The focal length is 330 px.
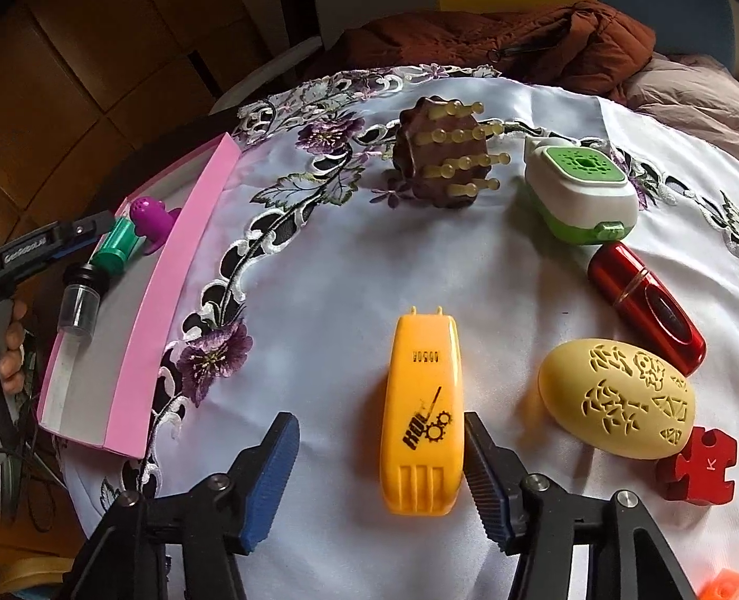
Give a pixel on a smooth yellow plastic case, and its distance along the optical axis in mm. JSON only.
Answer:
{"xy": [423, 413], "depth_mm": 94}

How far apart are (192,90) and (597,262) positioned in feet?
4.317

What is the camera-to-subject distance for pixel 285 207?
221mm

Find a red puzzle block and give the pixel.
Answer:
(698,464)

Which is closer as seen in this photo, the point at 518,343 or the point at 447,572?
the point at 447,572

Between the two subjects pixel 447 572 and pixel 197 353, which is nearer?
pixel 447 572

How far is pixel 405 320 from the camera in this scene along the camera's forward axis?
0.115 m

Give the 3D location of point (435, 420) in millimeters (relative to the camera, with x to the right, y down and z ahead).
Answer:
(20, 36, 92)

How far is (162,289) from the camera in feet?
0.600

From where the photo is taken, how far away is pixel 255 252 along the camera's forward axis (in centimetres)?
20.5

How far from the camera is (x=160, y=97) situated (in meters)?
0.783

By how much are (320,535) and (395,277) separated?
12.2cm

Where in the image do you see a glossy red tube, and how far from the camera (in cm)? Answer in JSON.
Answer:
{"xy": [648, 302], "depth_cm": 10.0}

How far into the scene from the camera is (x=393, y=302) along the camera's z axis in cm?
15.1

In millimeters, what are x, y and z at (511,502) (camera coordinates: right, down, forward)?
(35, 49, 63)

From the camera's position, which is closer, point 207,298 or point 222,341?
point 222,341

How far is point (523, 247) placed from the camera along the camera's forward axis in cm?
14.7

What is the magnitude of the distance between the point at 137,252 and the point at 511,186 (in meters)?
0.337

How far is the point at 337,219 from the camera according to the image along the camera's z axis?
0.619 ft

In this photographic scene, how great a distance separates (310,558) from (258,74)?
2.928 feet
